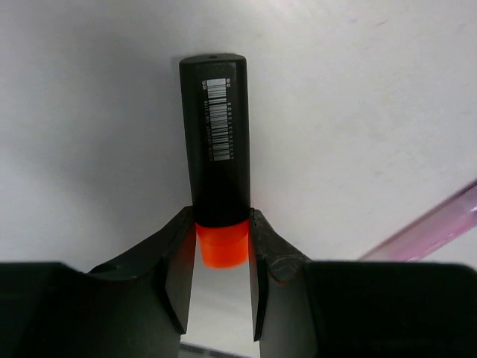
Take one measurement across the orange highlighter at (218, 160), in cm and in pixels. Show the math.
Real size: about 2.6 cm
Endpoints: (188, 162), (249, 159)
Size in the image = sqrt((249 - 188)^2 + (162 - 159)^2) = 61 px
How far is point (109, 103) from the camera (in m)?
0.114
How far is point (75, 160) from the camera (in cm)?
12.6
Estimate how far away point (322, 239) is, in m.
0.184
